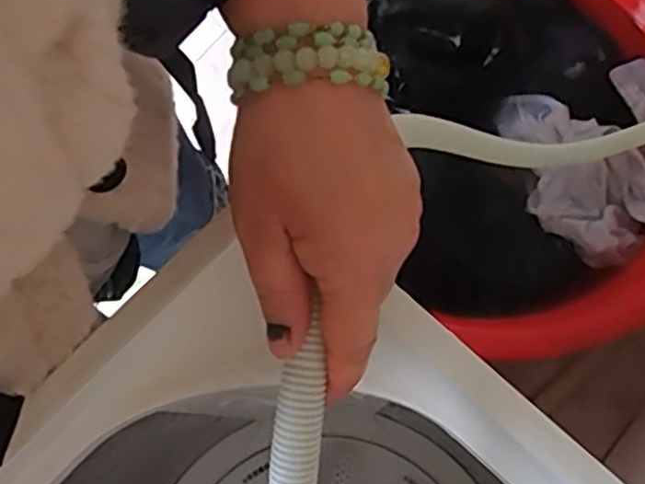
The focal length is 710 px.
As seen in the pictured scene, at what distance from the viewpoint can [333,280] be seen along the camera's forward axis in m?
0.26

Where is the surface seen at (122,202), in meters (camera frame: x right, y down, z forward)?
(-0.097, -0.019, 0.349)

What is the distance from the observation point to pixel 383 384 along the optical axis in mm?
368

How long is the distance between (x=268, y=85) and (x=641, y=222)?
3.284ft

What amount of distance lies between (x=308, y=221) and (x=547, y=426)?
0.17 meters

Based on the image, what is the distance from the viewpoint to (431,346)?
35.3 cm

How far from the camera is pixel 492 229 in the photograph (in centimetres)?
117.7

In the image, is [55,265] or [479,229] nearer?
[55,265]

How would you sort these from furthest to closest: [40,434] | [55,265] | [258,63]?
[40,434], [55,265], [258,63]

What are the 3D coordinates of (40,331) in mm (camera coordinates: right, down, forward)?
(-126, 40, 320)

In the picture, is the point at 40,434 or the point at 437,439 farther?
the point at 437,439

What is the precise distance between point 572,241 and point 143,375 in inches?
35.09

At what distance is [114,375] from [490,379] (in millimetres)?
187

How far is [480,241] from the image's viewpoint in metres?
1.19

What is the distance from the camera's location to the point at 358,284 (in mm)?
259

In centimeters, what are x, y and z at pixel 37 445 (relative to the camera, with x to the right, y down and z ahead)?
(-13.9, 9.9, 35.0)

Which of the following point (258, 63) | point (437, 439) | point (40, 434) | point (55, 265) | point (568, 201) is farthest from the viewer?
point (568, 201)

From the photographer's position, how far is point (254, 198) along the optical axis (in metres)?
0.26

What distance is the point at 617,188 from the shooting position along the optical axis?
1117mm

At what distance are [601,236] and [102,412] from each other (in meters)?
0.91

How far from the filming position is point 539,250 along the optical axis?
1.14m

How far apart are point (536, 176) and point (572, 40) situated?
27.3 cm

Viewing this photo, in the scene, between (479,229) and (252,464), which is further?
(479,229)
